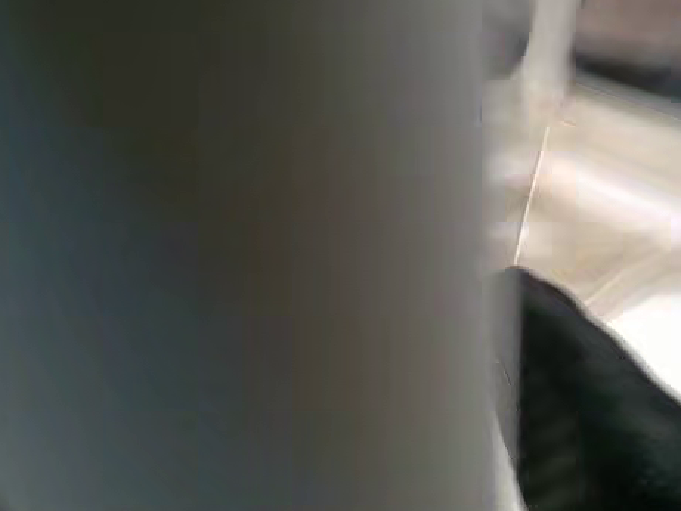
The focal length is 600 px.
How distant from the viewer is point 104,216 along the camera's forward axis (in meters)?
0.040

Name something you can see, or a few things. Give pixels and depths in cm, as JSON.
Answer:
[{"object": "tube", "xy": [204, 276], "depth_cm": 4.6}]

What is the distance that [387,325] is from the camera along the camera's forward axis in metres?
0.051

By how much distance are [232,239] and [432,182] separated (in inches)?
0.65

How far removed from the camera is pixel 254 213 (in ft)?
0.145

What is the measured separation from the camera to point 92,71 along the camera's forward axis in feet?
0.102

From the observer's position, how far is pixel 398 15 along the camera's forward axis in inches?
1.64

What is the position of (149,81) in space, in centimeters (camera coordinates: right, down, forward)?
(-1.1, -1.0, 3.3)

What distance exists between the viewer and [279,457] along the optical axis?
5.0cm

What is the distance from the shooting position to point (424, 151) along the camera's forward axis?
0.155ft

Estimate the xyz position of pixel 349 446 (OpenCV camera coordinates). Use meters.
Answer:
(0.001, 0.017, 0.053)

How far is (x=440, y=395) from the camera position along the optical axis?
58 millimetres

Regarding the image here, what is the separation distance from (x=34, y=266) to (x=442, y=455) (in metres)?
0.043

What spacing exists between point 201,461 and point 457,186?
0.104 feet
